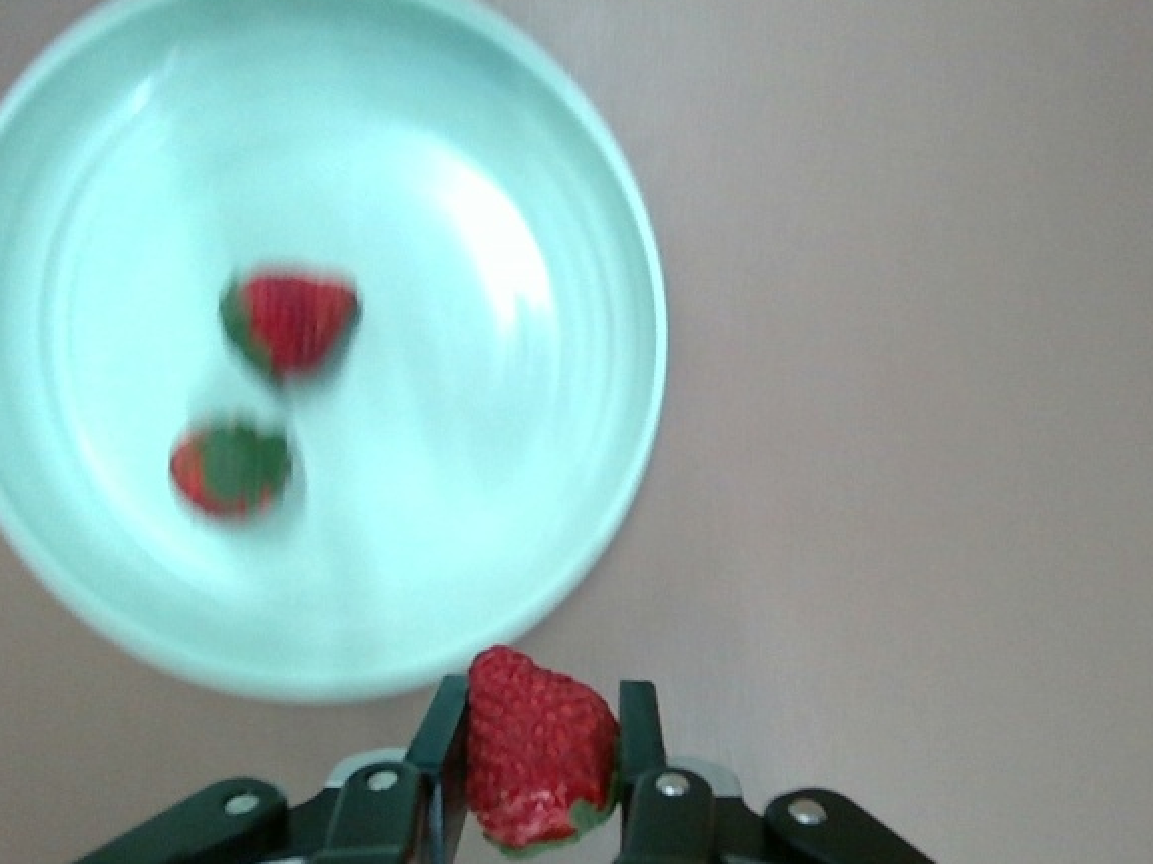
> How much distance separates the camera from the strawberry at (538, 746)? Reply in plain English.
That's 12.9 cm.
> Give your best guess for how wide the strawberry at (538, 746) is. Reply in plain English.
Looks like 2.6 cm.
